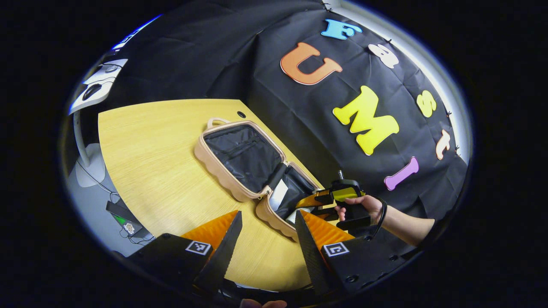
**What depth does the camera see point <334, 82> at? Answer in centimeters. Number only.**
52.2

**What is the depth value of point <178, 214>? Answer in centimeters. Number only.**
17.2

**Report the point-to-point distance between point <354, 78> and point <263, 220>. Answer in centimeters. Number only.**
76.6

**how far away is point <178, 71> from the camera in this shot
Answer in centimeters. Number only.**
39.1

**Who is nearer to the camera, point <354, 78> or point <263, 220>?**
point <263, 220>

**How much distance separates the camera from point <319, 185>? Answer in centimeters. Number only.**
74.7

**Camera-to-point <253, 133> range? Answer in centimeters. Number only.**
46.1

